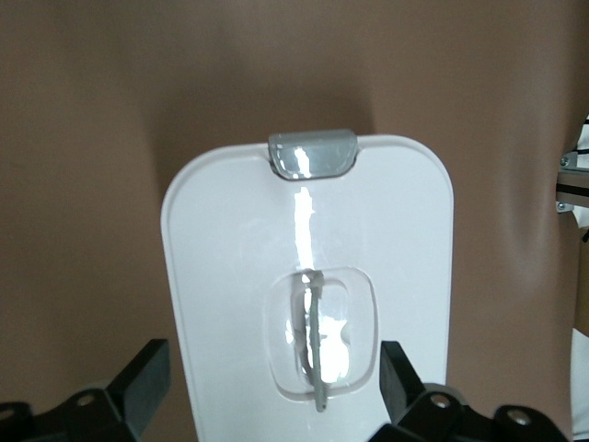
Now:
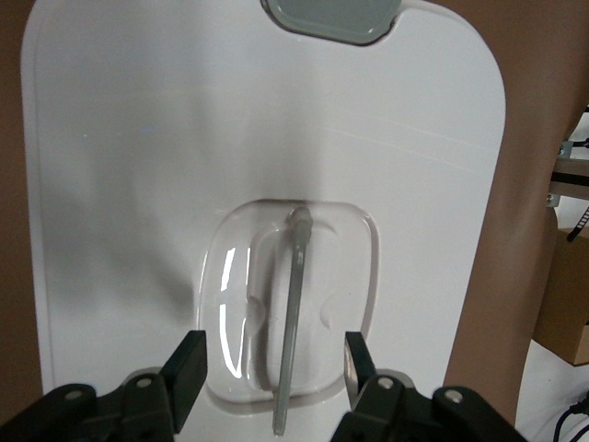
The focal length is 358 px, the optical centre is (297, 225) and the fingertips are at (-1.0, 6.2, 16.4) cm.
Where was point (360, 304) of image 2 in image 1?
[369, 325]
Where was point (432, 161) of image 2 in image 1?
[399, 231]
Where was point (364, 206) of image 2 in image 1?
[358, 267]
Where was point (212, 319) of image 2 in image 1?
[274, 345]
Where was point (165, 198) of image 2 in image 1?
[237, 282]
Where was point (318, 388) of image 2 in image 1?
[348, 383]
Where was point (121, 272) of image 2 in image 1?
[220, 324]
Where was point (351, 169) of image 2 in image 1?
[345, 247]
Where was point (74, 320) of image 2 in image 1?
[199, 351]
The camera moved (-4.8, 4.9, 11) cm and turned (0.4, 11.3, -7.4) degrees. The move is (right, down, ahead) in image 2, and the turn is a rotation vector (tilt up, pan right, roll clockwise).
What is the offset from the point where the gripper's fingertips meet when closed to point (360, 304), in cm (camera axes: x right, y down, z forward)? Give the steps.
In image 1: (369, 325)
Lens distortion: small
With the camera's turn undone = (369, 325) rotated by (-0.4, -11.3, 7.4) degrees = (284, 330)
Disparity in x = 284 − 360 = -76 px
Pixels from centre = 284 − 297 = -13 px
Depth = (focal length × move right − pixels from centre × move ahead) / disparity = (358 × (-4.8) − (-13) × 11) / (-76) = (-1718.4 − (-143)) / (-76) = -1575.4 / (-76) = 20.7 cm
Right of the camera = (x − centre x) × depth / focal length = (360 − 297) × 20.7 / 358 = 3.6 cm
Down from the camera = (y − centre y) × depth / focal length = (304 − 225) × 20.7 / 358 = 4.6 cm
From the fingertips = (right, down, depth) − fingertips = (3.6, 4.6, 20.7) − (-1.0, 6.2, 16.4) = (4.6, -1.6, 4.3) cm
Between the fingers? no
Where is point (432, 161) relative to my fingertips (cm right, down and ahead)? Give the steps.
In image 1: (399, 231)
Lens distortion: small
With the camera's turn undone = (399, 231) rotated by (-0.4, -11.3, 7.4) degrees = (324, 241)
Disparity in x = 324 − 432 = -108 px
Pixels from centre = 324 − 297 = 27 px
Depth = (focal length × move right − pixels from centre × move ahead) / disparity = (358 × (-4.8) − 27 × 11) / (-108) = (-1718.4 − 297) / (-108) = -2015.4 / (-108) = 18.7 cm
Right of the camera = (x − centre x) × depth / focal length = (432 − 297) × 18.7 / 358 = 7.1 cm
Down from the camera = (y − centre y) × depth / focal length = (161 − 225) × 18.7 / 358 = -3.3 cm
From the fingertips = (right, down, depth) − fingertips = (7.1, -3.3, 18.7) − (-1.0, 6.2, 16.4) = (8.1, -9.5, 2.3) cm
Between the fingers? no
